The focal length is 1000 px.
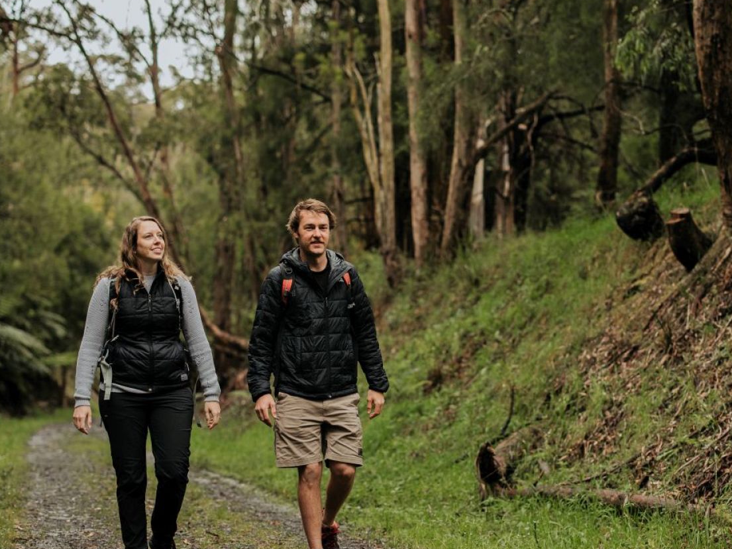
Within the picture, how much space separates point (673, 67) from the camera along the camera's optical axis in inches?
477

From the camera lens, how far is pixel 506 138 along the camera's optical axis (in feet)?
71.6

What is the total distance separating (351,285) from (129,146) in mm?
23923

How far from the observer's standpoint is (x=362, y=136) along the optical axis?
23624 millimetres

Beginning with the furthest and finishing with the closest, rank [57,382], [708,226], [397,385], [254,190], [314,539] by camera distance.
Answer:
[57,382]
[254,190]
[397,385]
[708,226]
[314,539]

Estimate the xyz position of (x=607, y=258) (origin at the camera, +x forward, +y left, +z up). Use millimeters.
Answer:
(13400, -3282, 219)

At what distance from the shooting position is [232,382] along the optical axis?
26679 mm

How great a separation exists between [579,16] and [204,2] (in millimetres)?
14350

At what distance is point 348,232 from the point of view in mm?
33312

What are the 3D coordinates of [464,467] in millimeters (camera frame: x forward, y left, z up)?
(10775, -1066, -2106)

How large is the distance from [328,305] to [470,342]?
28.9 feet

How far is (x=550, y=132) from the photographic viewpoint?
20.8 meters

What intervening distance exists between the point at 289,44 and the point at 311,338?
72.8ft

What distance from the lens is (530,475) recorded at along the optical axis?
9.52 metres

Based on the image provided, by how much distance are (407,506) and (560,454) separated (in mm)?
1578

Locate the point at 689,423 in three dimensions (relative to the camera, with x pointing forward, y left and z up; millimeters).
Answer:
(8386, -2778, -1280)

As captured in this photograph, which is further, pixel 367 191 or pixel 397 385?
pixel 367 191

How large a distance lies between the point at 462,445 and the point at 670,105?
20.8ft

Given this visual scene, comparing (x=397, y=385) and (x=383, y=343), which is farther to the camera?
(x=383, y=343)

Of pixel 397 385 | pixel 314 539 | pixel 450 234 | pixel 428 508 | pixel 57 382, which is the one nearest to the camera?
pixel 314 539

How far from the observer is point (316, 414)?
6.41 metres

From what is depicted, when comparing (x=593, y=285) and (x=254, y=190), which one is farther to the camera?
(x=254, y=190)

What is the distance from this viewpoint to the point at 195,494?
1129 centimetres
